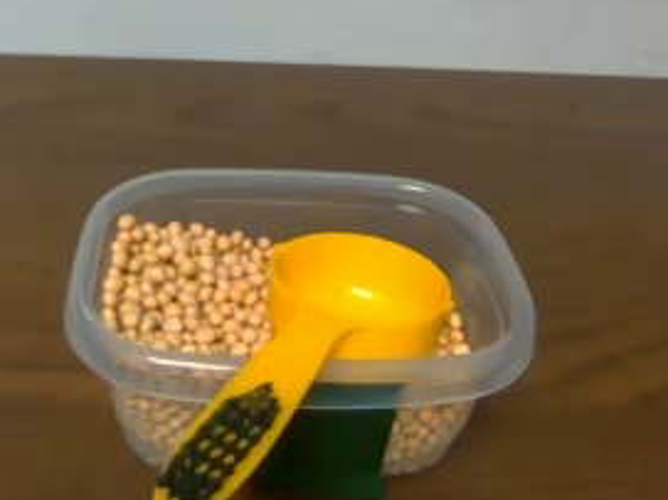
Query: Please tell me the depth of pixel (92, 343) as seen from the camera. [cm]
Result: 24.7 cm
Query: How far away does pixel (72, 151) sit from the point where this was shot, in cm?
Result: 47.2 cm
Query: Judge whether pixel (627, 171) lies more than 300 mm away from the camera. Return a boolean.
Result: True
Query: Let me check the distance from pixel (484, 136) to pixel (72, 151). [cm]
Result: 27.4 cm
